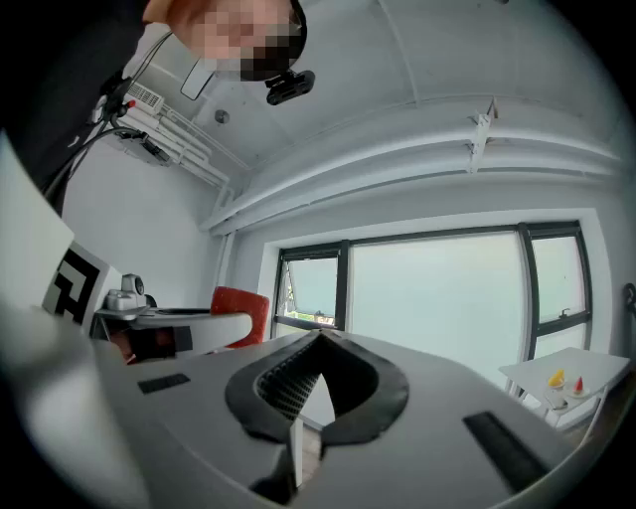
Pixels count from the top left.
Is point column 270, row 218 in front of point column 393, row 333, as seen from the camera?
no
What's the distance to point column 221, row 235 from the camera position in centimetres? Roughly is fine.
202
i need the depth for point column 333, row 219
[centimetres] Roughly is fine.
126
